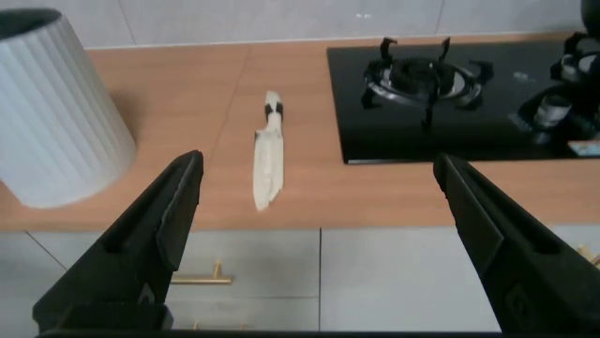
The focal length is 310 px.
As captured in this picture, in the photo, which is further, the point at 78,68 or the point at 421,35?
the point at 421,35

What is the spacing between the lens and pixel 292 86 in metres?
0.613

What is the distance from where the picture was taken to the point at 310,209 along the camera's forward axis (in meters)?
0.394

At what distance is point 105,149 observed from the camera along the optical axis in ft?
1.332

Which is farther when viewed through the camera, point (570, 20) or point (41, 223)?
point (570, 20)

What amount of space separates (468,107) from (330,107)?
0.242 metres

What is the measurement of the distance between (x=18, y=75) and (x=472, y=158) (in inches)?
21.89

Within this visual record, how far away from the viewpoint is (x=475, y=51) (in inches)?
27.55

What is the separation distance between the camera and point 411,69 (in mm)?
610

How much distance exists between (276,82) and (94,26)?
0.567 metres

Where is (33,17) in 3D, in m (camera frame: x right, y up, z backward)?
(-0.302, 0.171, -0.349)

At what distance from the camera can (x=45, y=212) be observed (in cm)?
39.9

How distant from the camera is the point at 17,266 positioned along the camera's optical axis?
1.594 ft

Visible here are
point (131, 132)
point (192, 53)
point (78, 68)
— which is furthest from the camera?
point (192, 53)

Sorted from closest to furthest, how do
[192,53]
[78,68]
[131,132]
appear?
[78,68] → [131,132] → [192,53]

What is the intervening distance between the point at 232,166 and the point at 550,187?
0.437 metres

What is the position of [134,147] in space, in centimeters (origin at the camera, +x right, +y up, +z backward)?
(-25.2, 3.1, -47.2)

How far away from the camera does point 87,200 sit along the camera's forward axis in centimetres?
41.0

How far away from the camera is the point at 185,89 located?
621 mm

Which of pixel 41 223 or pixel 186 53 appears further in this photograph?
pixel 186 53

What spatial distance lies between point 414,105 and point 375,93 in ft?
0.247

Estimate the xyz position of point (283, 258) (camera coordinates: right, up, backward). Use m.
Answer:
(-0.024, -0.146, -0.495)

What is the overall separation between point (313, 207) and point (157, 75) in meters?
0.493
